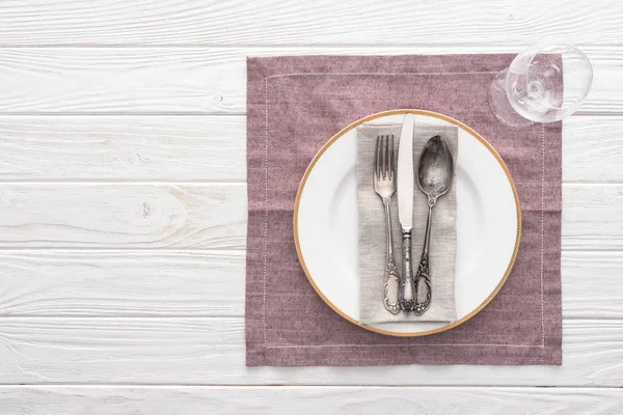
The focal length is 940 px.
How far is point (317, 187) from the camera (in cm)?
111.6
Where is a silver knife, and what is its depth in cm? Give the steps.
Pixel: (406, 210)
Edges: (406, 116), (406, 311)
Size in the image = 311 - 116 = 195 px
True size ~ 22.8 cm
Distance from the camera = focal length * true size / size in the image = 940 * 22.8 / 195 = 109.9 cm
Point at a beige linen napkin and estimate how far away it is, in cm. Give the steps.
Pixel: (420, 216)
Edges: (399, 125), (409, 320)
Size in the image = sqrt((409 - 399)**2 + (320 - 125)**2) = 195 px
True size ~ 23.2 cm
Distance from the camera = focal length * true size / size in the image = 940 * 23.2 / 195 = 111.8 cm
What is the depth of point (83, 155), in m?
1.166
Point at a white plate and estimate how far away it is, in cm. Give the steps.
Pixel: (472, 224)
Edges: (294, 224), (520, 224)
Size in the image = 520 - 294 = 226 px
True size ~ 26.9 cm
Distance from the camera = focal length * true size / size in the image = 940 * 26.9 / 226 = 111.9 cm
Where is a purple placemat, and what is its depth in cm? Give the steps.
Pixel: (283, 161)
Edges: (249, 83), (561, 360)
Size in the image = sqrt((561 - 249)**2 + (360 - 83)**2) = 417 px
True size ~ 51.0 cm
Distance from the camera = focal length * true size / size in the image = 940 * 51.0 / 417 = 115.0 cm
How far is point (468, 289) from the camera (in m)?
1.117
